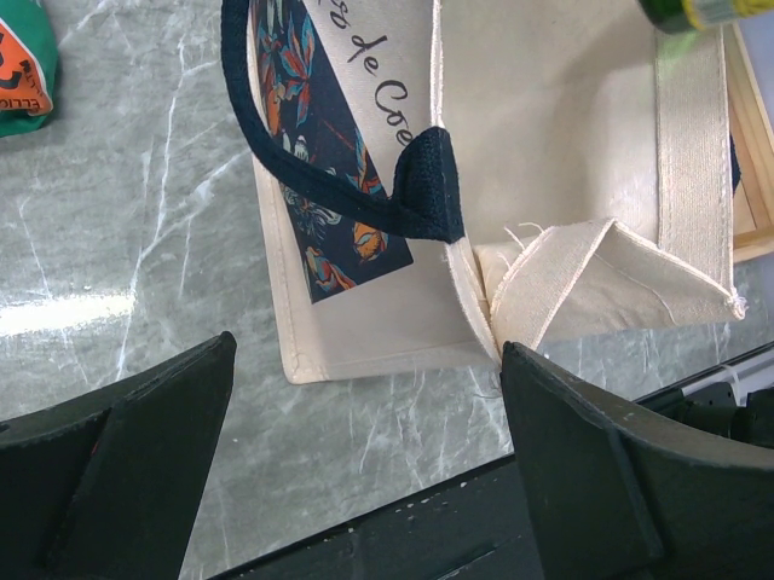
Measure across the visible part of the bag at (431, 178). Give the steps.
Real size ≈ 29.5 cm
Edge pixels: (258, 192), (728, 154)
Size in pixels = sqrt((728 - 258)^2 + (192 - 154)^2) = 472 px
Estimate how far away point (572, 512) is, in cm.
9.2
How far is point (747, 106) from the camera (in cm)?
65.1
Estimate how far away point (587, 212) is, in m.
0.250
